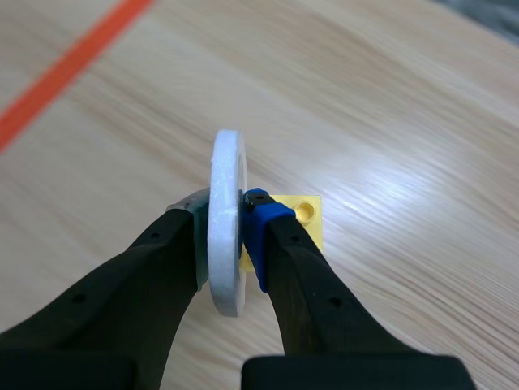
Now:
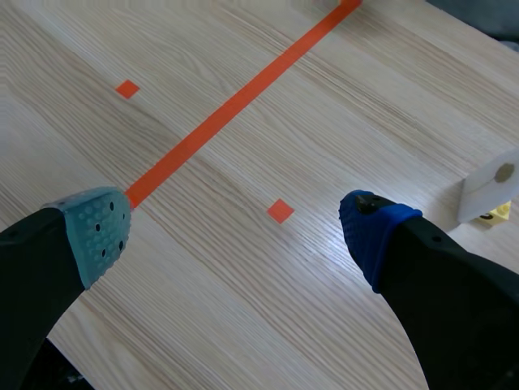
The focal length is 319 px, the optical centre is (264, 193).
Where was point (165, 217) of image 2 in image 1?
out of view
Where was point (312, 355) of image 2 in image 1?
out of view
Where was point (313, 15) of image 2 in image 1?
out of view
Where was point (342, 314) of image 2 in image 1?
out of view
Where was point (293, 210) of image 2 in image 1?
out of view
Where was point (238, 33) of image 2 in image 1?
out of view
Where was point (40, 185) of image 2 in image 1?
out of view
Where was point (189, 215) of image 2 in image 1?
out of view
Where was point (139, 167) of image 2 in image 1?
out of view
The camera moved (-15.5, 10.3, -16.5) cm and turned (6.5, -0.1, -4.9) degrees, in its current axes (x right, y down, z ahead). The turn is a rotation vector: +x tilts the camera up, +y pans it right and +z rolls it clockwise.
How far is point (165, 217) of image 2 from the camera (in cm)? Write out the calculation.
In image 1: out of view, so can't triangulate
Depth by eye ≈ 30.3 cm
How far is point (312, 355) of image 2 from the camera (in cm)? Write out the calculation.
In image 1: out of view, so can't triangulate
Depth by eye ≈ 27.0 cm
